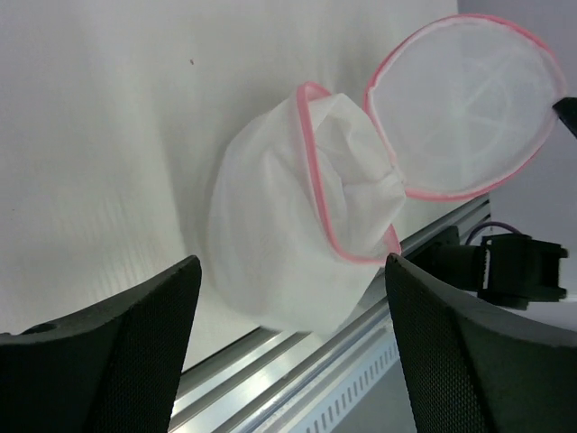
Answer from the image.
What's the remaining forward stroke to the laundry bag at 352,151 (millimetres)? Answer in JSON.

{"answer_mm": 110}

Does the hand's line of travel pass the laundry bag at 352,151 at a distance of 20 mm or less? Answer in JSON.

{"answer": false}

